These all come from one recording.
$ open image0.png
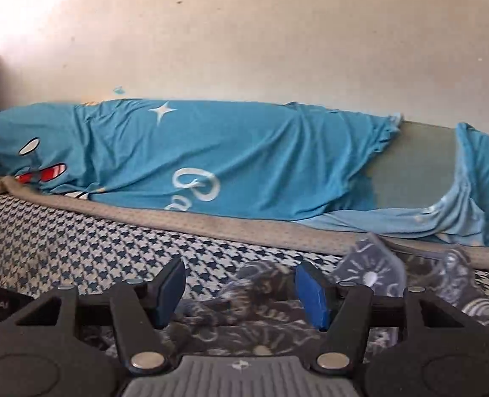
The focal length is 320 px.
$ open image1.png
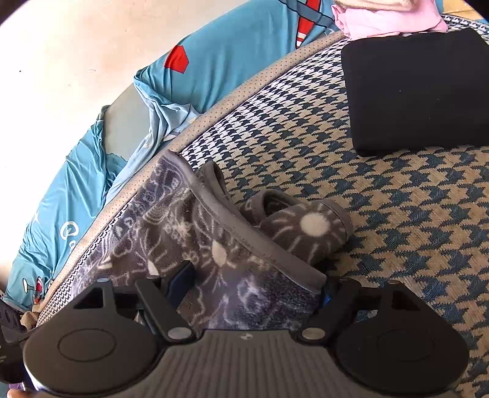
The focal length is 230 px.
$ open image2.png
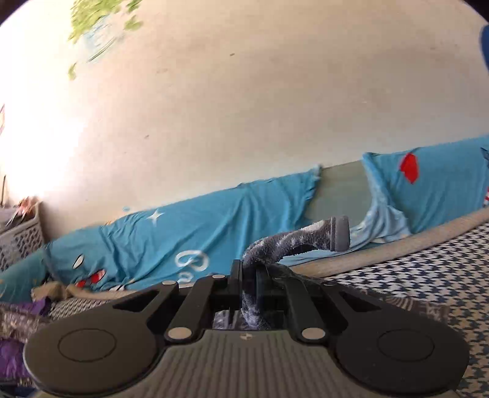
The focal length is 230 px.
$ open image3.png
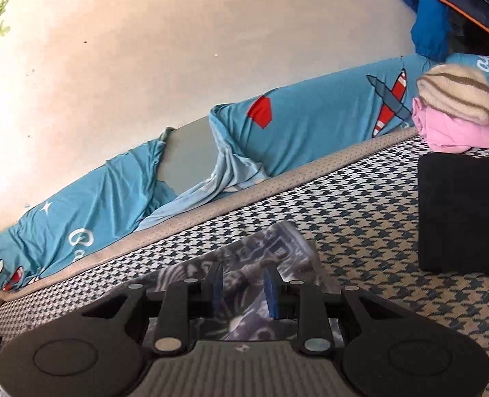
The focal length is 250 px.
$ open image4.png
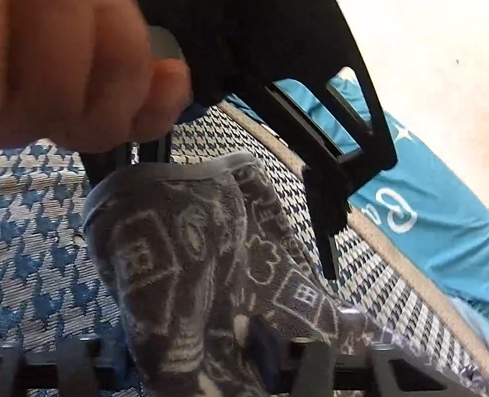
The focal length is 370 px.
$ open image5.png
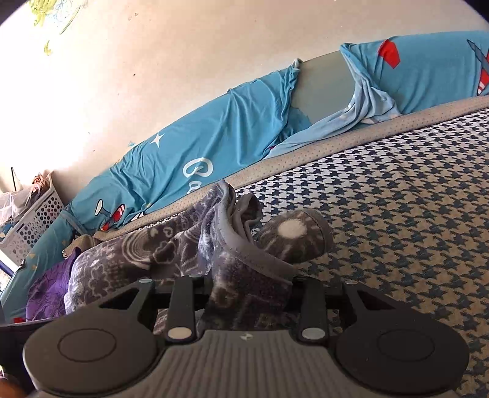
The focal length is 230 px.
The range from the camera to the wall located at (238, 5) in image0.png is forty-five centimetres.
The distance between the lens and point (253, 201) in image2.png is forty-two centimetres.
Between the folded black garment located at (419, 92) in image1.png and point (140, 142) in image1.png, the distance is forty-seven centimetres.
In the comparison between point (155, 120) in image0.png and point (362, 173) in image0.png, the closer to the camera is point (362, 173) in image0.png.
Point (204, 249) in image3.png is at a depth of thirty-nine centimetres.
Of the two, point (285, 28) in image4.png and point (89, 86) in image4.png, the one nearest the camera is point (89, 86) in image4.png.
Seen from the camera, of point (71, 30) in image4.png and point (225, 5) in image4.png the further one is point (225, 5) in image4.png.
